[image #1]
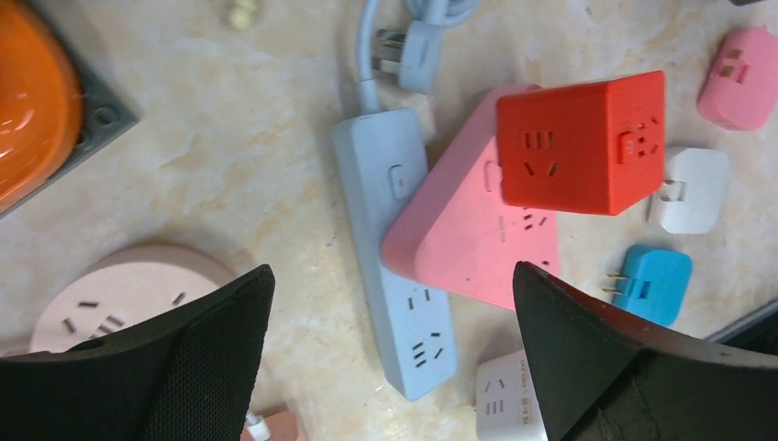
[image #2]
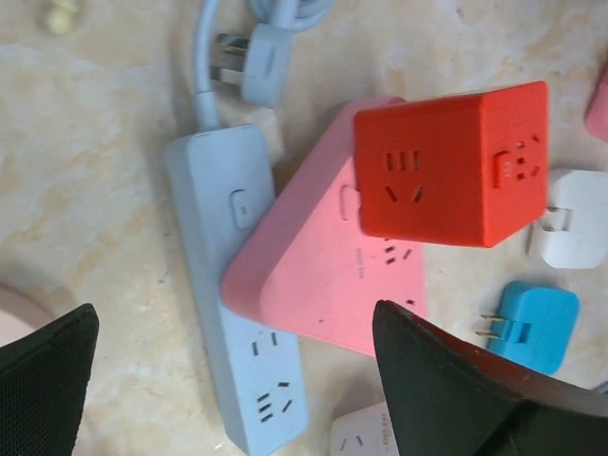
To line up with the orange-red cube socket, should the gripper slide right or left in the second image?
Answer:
Right
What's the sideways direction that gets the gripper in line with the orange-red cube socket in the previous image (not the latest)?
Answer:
Right
